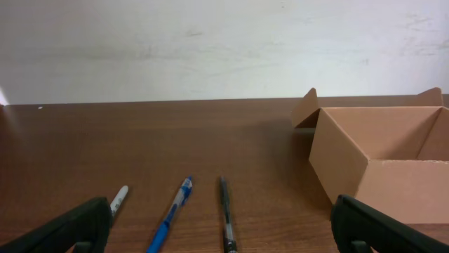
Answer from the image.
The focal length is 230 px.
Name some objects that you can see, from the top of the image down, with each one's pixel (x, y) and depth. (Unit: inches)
- brown cardboard box: [394, 160], 9.0 in
- blue pen: [184, 191], 12.8 in
- white marker: [115, 204], 11.9 in
- black pen: [229, 242], 10.1 in

